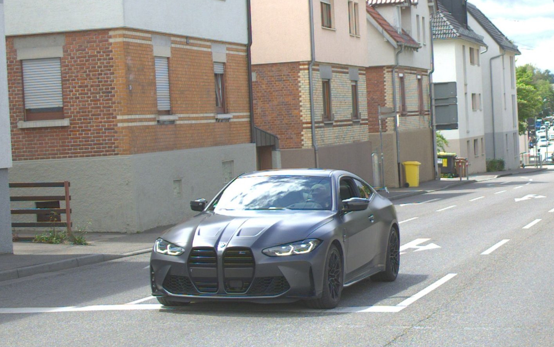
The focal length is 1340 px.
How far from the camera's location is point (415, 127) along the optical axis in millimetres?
57741

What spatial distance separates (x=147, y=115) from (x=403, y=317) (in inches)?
655

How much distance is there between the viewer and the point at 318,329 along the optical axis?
1206cm

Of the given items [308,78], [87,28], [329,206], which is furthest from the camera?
[308,78]

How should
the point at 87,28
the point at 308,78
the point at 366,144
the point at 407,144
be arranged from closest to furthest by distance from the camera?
the point at 87,28 < the point at 308,78 < the point at 366,144 < the point at 407,144

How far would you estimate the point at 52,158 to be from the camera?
29.1 m

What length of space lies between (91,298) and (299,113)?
27.7 meters

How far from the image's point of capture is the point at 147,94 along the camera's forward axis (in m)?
28.9

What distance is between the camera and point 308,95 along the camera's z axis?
42929mm

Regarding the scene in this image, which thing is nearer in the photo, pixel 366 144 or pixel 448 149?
pixel 366 144

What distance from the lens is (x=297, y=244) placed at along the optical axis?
1320cm

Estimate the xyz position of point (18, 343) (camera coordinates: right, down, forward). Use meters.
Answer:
(-2.25, 1.47, 11.70)

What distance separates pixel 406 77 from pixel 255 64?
2042 cm

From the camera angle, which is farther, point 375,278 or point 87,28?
point 87,28

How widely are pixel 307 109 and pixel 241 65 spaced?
8.21m

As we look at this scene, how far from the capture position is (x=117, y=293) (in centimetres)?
1622

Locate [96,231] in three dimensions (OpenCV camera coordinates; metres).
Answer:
(-3.85, 1.23, 28.74)

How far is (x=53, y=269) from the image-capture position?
65.0ft

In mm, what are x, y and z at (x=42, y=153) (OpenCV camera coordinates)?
(-5064, -425, 29128)

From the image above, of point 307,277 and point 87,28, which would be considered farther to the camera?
point 87,28

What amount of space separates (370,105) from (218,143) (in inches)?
682

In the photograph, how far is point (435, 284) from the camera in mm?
16036

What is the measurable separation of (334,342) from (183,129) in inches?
786
